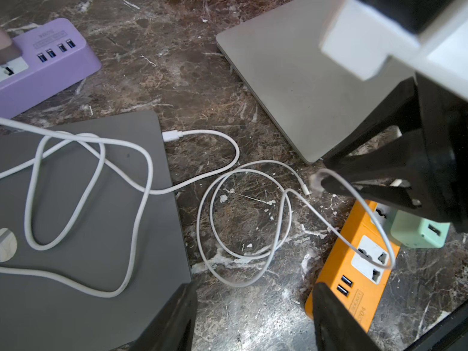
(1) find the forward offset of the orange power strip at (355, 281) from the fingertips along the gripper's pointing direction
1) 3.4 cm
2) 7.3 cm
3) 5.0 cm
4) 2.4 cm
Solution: 2
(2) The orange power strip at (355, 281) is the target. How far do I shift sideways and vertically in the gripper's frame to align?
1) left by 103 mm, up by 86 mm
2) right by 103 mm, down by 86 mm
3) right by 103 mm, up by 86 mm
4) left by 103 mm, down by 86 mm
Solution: 2
